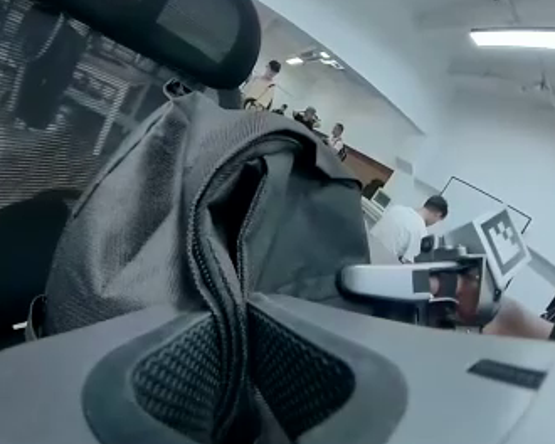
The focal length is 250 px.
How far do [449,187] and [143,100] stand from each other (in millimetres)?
3758

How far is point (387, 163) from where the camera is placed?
13.514 feet

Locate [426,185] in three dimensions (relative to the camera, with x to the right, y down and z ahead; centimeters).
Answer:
(216.8, -45.3, 351.1)

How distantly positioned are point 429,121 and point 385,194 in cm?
130.7

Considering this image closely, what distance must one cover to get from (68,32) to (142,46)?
103mm

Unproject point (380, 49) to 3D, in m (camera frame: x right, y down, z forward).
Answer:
(1.435, -2.146, 2.773)

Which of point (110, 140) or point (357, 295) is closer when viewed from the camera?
point (357, 295)

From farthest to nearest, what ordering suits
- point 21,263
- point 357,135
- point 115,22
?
point 357,135, point 21,263, point 115,22

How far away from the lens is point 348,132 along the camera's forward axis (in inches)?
187.71

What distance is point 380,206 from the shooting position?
378.9 centimetres

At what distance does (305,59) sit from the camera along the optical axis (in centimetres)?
442.3

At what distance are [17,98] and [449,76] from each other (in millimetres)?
4709

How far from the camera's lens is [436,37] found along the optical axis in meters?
2.675

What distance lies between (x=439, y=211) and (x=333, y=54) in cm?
217.3

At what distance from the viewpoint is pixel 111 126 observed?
28.9 centimetres

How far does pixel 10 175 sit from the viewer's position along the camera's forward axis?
0.198m

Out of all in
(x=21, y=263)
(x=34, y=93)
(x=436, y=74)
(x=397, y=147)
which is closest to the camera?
(x=34, y=93)

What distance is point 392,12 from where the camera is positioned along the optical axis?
254.7 cm

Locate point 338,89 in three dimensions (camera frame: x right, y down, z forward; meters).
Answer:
(1.339, -2.638, 4.752)

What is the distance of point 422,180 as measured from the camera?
3534 mm

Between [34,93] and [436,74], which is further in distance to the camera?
[436,74]

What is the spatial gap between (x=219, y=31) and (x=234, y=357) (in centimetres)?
40.6

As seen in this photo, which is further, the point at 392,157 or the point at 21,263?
the point at 392,157
